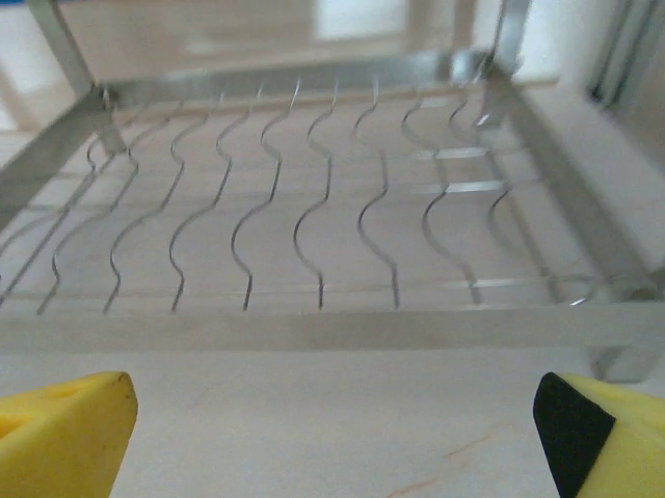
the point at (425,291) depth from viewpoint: 24.7 cm.
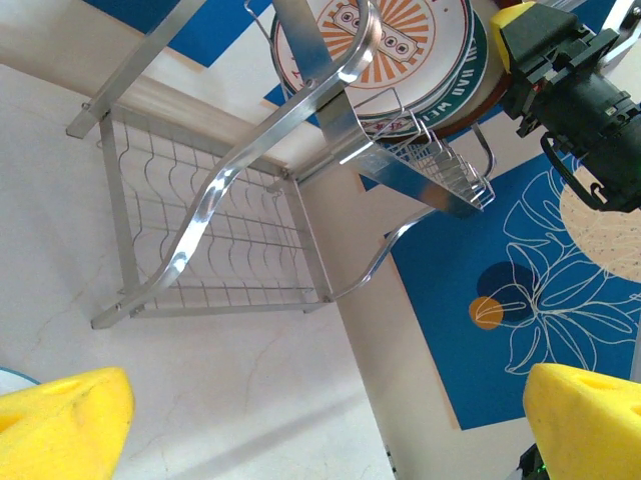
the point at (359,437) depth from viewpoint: 69.8 cm.
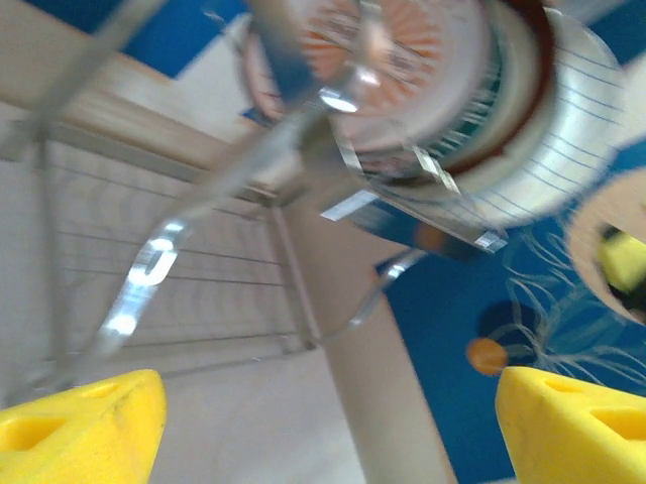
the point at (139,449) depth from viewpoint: 8.3 cm.
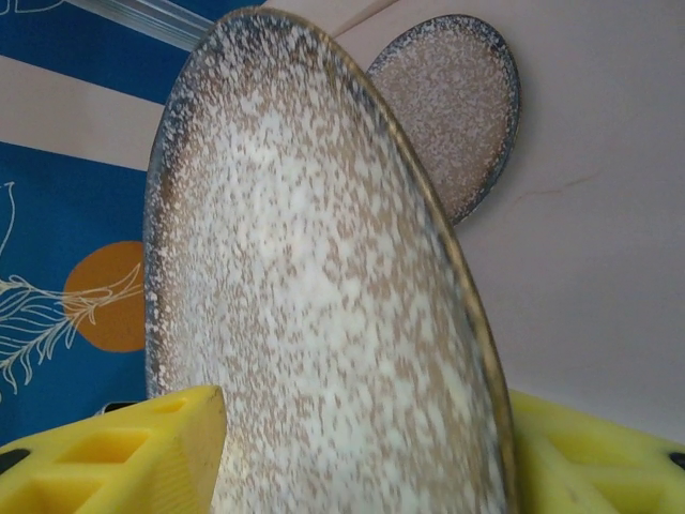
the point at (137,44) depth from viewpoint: 62.1 cm.
